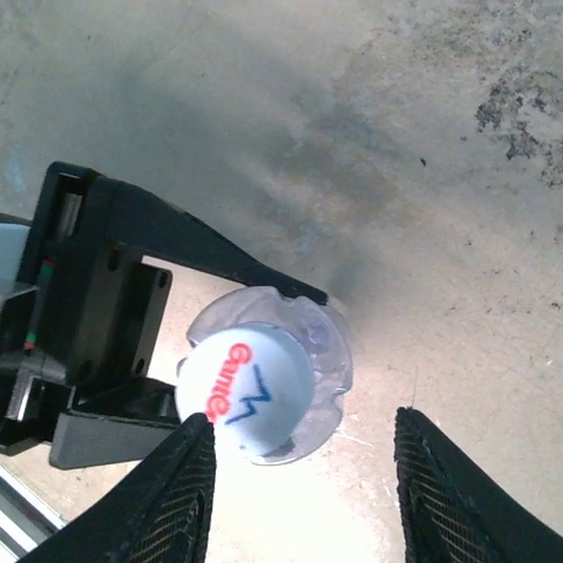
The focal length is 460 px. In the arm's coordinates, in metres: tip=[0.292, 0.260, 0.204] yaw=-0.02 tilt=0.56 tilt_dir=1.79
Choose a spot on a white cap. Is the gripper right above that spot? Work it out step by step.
White cap: pixel (246, 375)
Where the gripper would land: (315, 417)
Gap right in the image ≈ -0.016 m
Gap up in the image ≈ 0.010 m
Image right, in the arm's axes = (cos(yaw), sin(yaw)) = (cos(-0.02), sin(-0.02)) = (1.000, -0.020)
Image up, in the arm's axes = (-sin(yaw), cos(yaw)) = (0.020, 1.000)
Move = gap right · image right + gap up · image up = -0.016 · (1.000, -0.020) + 0.010 · (0.020, 1.000) = (-0.016, 0.010) m
Goal = tip + move = (0.292, 0.260) + (-0.016, 0.010) = (0.276, 0.270) m
Length of the move = √((-0.016)² + 0.010²) = 0.019 m
Lined up (within 0.02 m)? 0.019 < 0.02, so yes
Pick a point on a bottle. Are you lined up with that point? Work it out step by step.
Bottle: pixel (268, 366)
Where the gripper would land: (315, 417)
Gap right in the image ≈ -0.011 m
Gap up in the image ≈ 0.013 m
Image right, in the arm's axes = (cos(yaw), sin(yaw)) = (cos(-0.02), sin(-0.02)) = (1.000, -0.020)
Image up, in the arm's axes = (-sin(yaw), cos(yaw)) = (0.020, 1.000)
Move = gap right · image right + gap up · image up = -0.011 · (1.000, -0.020) + 0.013 · (0.020, 1.000) = (-0.011, 0.013) m
Goal = tip + move = (0.292, 0.260) + (-0.011, 0.013) = (0.281, 0.273) m
Length of the move = √((-0.011)² + 0.013²) = 0.017 m
Lined up (within 0.02 m)? 0.017 < 0.02, so yes
